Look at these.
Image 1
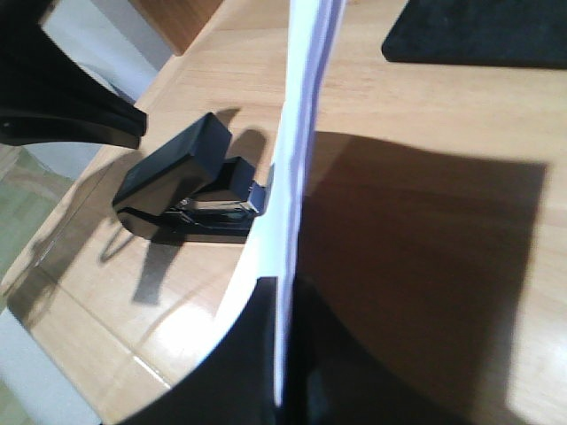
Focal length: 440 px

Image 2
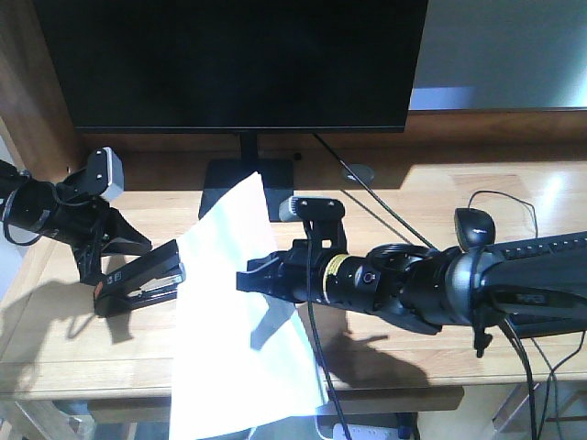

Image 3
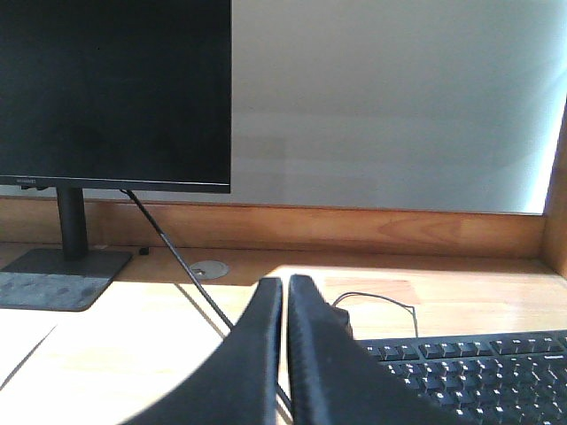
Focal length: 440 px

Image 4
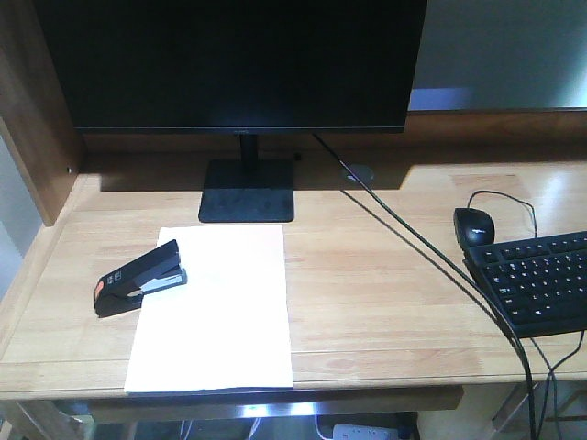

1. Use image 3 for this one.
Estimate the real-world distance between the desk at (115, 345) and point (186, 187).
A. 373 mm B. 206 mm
B.
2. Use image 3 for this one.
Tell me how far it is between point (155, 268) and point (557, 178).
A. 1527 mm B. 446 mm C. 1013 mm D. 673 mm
D.
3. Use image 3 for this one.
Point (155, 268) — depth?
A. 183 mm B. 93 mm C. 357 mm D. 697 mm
D.
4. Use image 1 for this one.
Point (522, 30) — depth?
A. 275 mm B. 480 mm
A.
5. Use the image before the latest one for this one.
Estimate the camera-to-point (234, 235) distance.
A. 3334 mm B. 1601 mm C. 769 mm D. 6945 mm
C.
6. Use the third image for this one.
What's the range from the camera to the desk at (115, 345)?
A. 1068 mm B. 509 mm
B.
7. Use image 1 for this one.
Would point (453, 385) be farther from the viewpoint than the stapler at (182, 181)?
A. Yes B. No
B.
